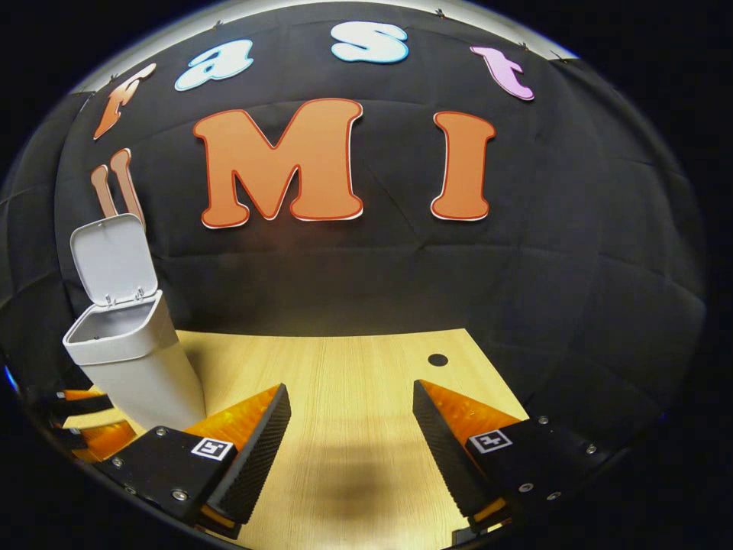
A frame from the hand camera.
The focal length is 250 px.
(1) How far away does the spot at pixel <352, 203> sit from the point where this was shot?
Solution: 48.8 centimeters
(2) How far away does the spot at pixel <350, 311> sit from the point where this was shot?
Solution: 63.3 centimeters
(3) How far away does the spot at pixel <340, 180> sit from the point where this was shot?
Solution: 46.0 centimeters
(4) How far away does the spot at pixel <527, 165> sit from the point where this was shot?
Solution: 46.2 centimeters
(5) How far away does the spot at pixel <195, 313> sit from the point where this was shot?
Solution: 59.7 centimeters
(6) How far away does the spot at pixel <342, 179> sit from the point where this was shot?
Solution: 45.9 centimeters
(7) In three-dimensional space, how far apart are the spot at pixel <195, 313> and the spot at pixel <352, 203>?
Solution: 57.9 centimeters
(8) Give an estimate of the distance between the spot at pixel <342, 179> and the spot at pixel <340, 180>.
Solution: 0.5 centimeters
